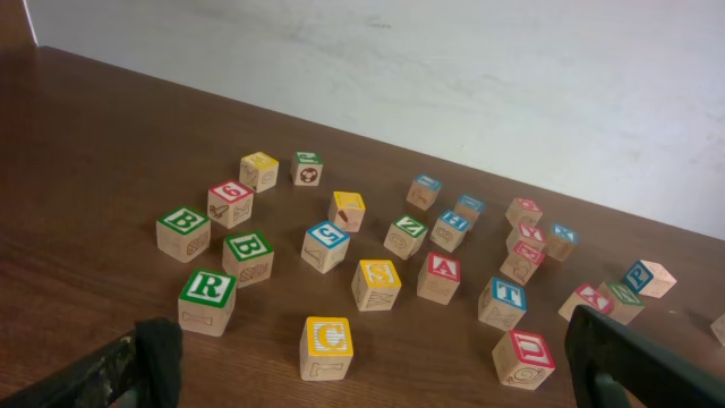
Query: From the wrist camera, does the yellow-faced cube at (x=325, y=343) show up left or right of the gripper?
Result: Left.
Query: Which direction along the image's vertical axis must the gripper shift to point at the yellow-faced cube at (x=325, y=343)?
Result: Down.
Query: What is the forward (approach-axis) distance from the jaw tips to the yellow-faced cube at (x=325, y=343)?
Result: Roughly 10.4 cm.
